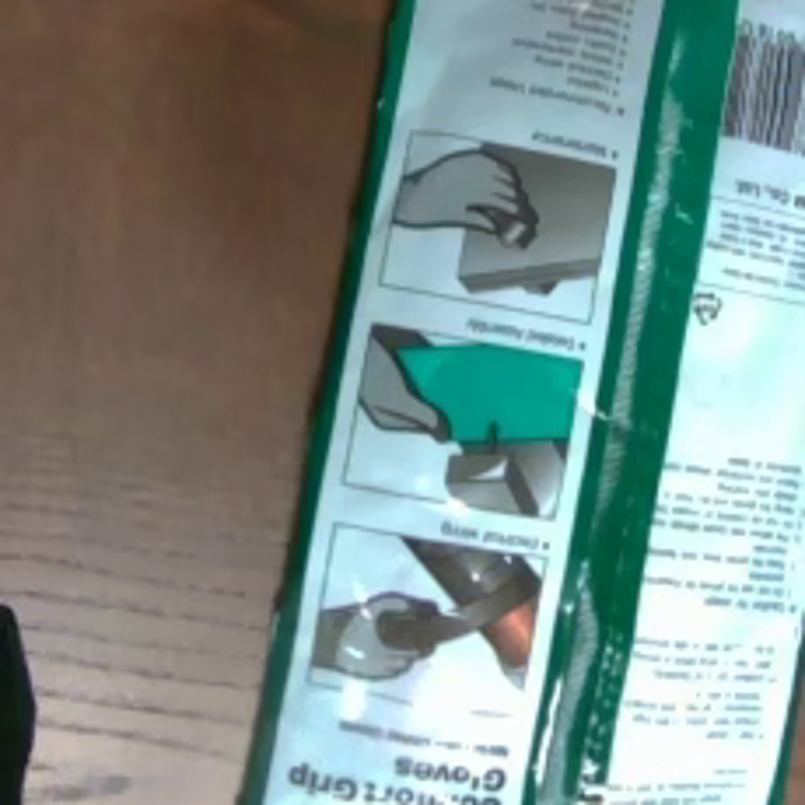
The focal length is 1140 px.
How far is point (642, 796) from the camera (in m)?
0.283
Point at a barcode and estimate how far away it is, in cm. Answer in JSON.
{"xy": [792, 71], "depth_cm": 29.4}
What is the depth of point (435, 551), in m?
0.264
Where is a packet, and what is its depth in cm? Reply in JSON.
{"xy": [519, 733], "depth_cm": 26.9}
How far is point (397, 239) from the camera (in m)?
0.266
